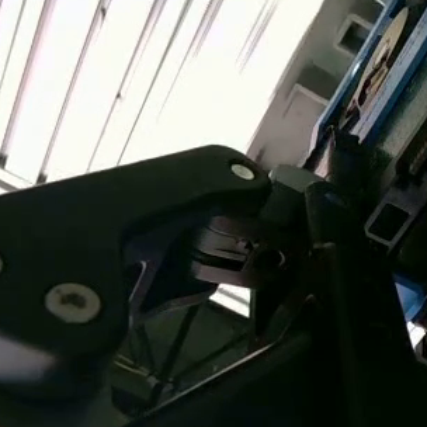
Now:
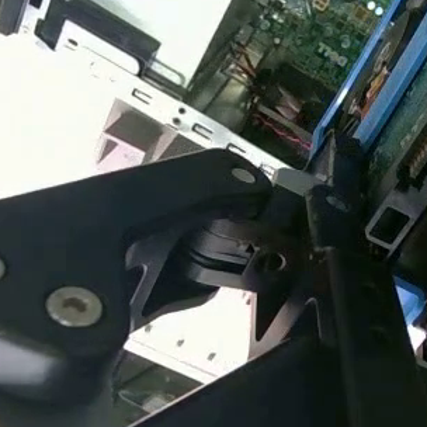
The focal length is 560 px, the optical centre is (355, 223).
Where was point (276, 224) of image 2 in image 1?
moved
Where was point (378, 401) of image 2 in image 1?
on the gripper
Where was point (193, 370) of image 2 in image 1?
hidden
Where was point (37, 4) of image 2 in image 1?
out of view
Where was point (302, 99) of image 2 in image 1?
out of view
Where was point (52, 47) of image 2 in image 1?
out of view
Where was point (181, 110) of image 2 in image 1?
out of view
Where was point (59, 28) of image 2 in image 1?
out of view
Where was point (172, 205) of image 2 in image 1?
on the gripper
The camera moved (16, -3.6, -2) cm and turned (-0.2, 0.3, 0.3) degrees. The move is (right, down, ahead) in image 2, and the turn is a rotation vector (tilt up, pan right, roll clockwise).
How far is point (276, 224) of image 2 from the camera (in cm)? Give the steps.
In image 1: it moved, so can't triangulate
Depth: about 11.7 cm
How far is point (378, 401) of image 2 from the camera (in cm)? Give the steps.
In image 1: it moves with the camera, so can't triangulate
Depth: about 7.0 cm
